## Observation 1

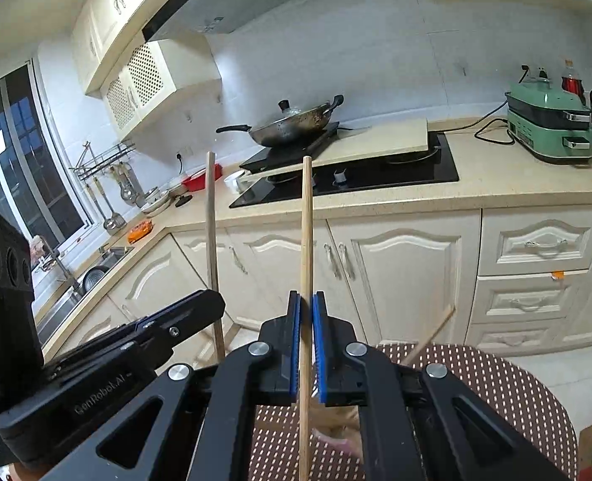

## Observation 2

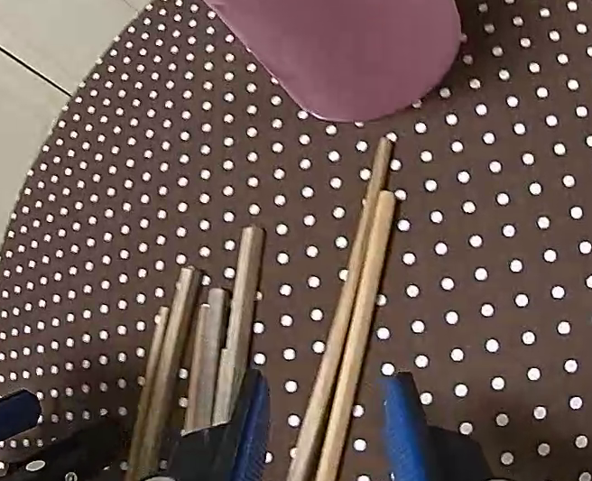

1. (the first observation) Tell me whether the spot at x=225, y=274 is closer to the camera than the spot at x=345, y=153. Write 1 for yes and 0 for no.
0
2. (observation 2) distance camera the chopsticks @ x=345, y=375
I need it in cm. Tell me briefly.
Roughly 17.6 cm.
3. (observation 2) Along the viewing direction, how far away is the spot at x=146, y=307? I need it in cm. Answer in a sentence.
It's roughly 22.4 cm from the lens.
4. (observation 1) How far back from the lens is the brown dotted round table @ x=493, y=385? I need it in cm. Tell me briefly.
22.8 cm or so.
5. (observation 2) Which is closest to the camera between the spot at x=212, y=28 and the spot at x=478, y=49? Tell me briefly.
Looks like the spot at x=478, y=49.
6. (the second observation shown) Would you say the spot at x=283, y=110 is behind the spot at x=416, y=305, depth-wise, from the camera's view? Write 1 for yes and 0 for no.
1
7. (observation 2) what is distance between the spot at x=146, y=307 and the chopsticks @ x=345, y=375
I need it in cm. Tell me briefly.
Estimated: 9.3 cm.
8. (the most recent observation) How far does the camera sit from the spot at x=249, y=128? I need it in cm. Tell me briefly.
23.0 cm or so.
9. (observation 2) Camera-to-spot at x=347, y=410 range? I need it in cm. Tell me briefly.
Somewhere near 17.3 cm.
